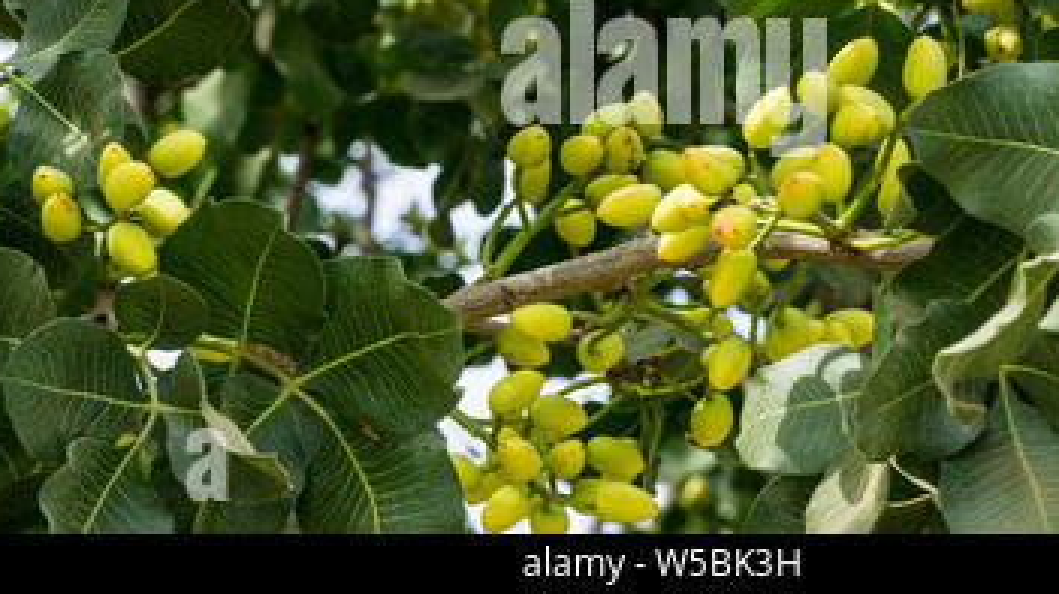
**Question:** width of the bunch of unripe nut at [695, 251]? Tell me briefly.
**Answer:** The real width of the bunch of unripe nut at [695, 251] is roughly 13.0 centimeters.

**Question:** Estimate the physical length of the bunch of unripe nut at [695, 251] from the picture. Tell me briefly.
**Answer:** In real life, the bunch of unripe nut at [695, 251] is about 22.4 centimeters long.

